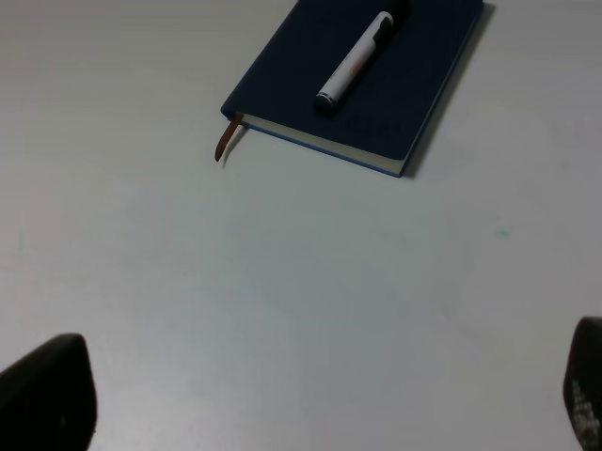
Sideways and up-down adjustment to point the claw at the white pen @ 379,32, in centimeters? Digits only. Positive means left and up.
(-5.7, +4.1)
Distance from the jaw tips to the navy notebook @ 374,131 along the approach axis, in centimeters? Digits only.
31.1
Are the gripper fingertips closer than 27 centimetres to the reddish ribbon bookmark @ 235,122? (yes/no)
no
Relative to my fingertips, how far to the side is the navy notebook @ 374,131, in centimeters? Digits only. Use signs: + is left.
-4.9
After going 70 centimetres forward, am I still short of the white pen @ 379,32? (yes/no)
no
